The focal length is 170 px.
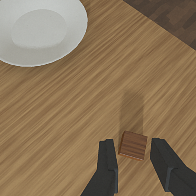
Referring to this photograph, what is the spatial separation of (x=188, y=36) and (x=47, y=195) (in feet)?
3.920

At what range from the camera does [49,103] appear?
0.821 feet

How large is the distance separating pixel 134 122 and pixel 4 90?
0.199 meters

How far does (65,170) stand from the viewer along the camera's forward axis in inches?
8.53

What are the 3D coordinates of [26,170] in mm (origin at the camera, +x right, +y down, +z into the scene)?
(-91, 91, 218)

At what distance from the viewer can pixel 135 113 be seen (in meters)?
0.243

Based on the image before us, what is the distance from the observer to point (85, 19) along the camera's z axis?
28.2 centimetres

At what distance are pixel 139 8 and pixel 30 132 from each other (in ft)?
3.964

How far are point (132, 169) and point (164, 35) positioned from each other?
0.735 ft

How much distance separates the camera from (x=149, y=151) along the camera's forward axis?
22.4 cm

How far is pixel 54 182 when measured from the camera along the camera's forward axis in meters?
0.212

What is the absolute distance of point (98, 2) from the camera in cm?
32.4

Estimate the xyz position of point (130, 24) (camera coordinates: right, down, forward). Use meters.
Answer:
(0.057, -0.131, 0.304)

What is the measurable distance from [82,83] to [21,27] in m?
0.150

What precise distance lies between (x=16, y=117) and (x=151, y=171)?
0.196 m

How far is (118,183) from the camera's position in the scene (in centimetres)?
21.1

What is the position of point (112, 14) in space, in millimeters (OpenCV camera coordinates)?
(27, -154, 313)

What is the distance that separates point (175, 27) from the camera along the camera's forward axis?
110.7 centimetres
